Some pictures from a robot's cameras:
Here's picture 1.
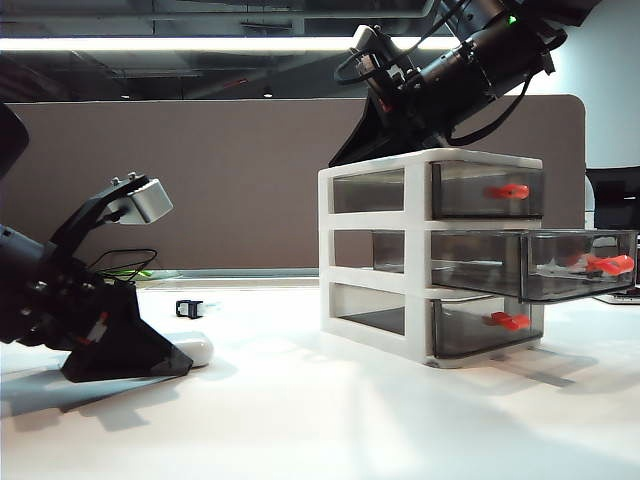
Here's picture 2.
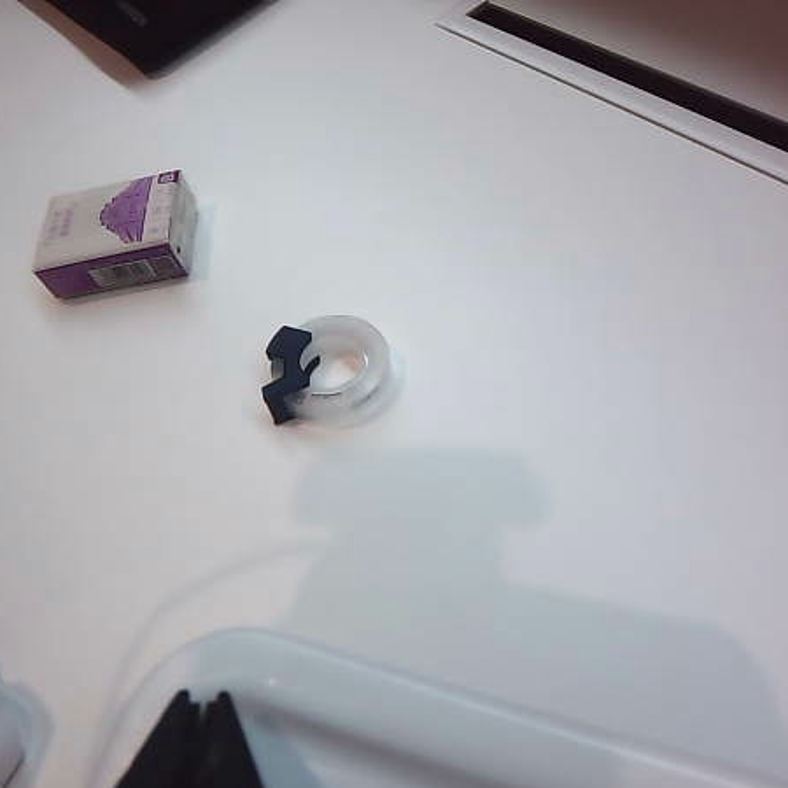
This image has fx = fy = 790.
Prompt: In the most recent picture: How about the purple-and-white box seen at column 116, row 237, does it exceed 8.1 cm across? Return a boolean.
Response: False

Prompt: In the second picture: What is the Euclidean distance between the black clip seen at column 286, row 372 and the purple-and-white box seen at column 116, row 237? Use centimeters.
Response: Approx. 12.7 cm

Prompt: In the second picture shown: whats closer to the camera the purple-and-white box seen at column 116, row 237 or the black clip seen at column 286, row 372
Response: The black clip

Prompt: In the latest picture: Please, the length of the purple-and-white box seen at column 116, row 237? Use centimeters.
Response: Approx. 8.2 cm

